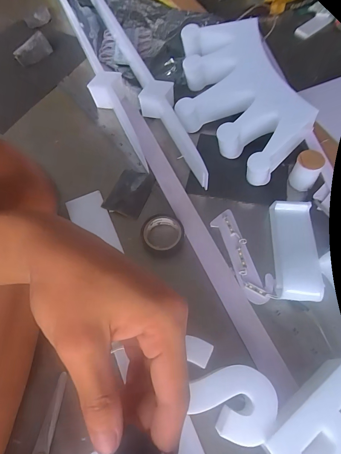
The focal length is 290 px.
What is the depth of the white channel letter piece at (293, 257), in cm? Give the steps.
Opposite edges: (293, 202), (301, 301)
Actual size ≈ 11.7 cm
Apparent size = √((301 - 293)² + (301 - 202)²) = 99 px
Depth = focal length × actual size / apparent size = 290 × 11.7 / 99 = 34.3 cm
